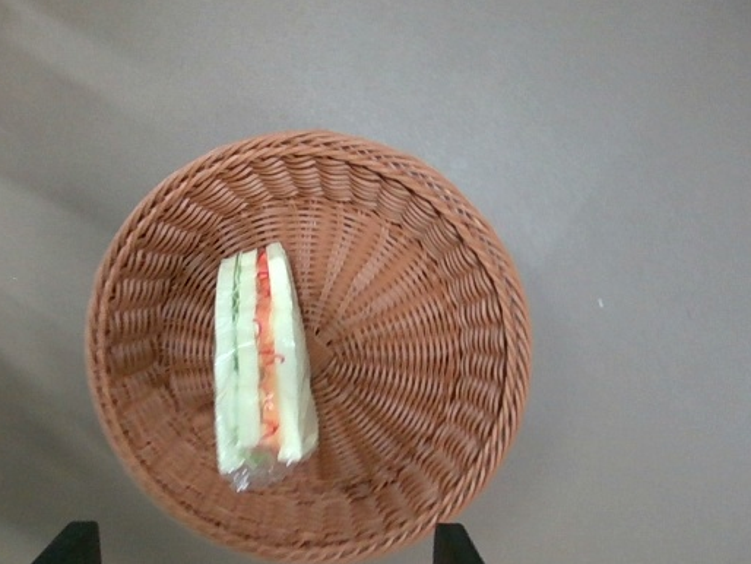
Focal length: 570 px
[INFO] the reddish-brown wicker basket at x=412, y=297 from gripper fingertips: 0.261 m
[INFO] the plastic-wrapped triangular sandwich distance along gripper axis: 0.159 m
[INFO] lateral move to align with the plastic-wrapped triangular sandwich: Left by 0.014 m
